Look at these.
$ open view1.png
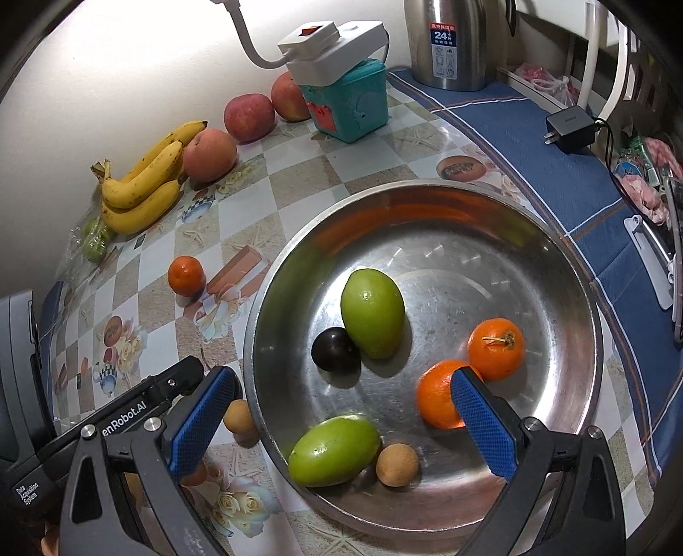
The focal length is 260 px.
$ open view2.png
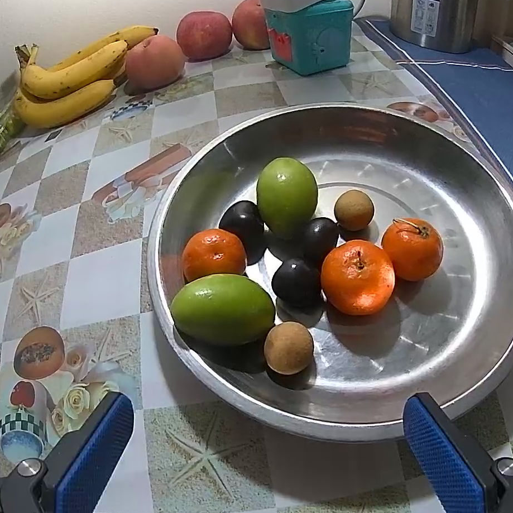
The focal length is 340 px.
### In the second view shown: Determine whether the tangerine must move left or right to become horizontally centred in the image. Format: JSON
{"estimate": "left"}

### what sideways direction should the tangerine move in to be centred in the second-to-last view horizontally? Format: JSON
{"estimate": "left"}

